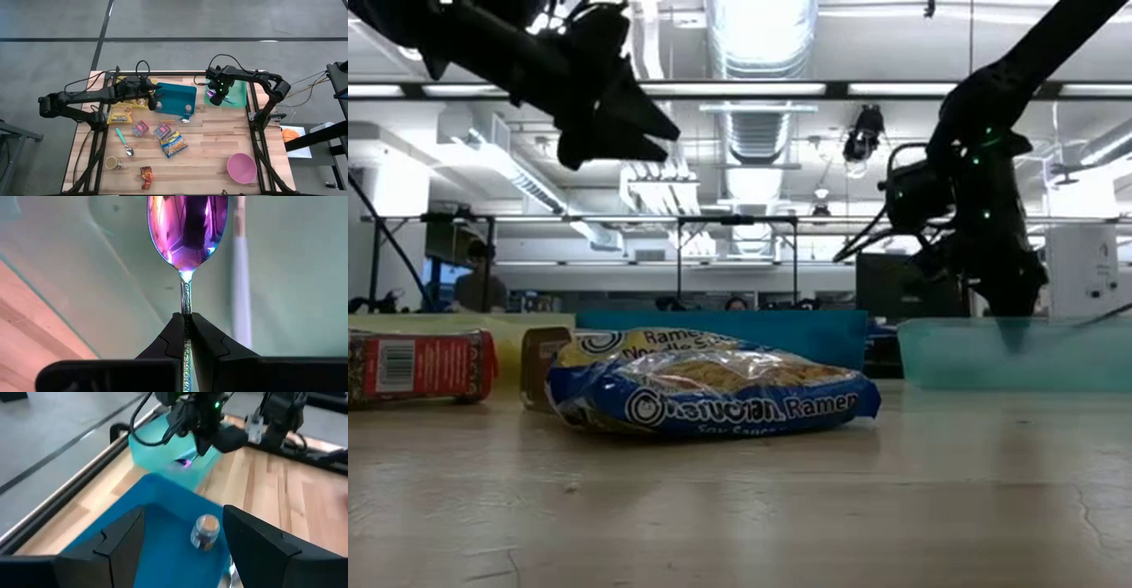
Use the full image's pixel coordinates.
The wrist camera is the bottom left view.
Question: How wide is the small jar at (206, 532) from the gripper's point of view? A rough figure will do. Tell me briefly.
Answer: Maybe 4 cm.

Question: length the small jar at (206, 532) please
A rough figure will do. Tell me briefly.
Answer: It's 6 cm long.

